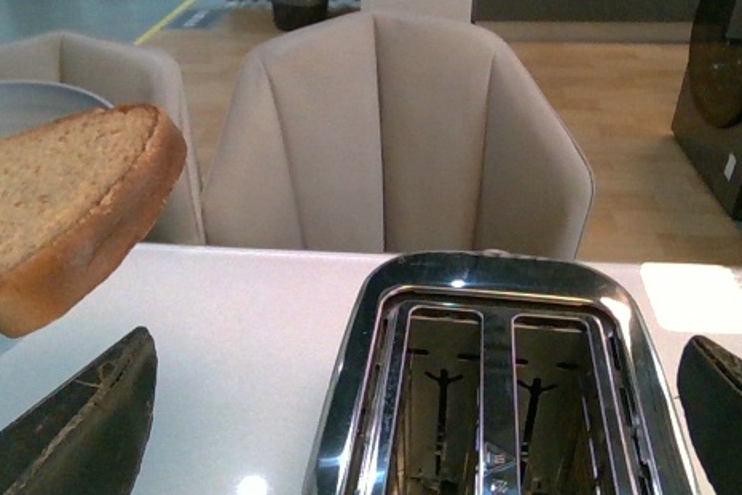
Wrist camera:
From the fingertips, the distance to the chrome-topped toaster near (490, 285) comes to 252 mm.
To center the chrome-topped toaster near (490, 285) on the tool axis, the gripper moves 60 mm to the right and 137 mm down.
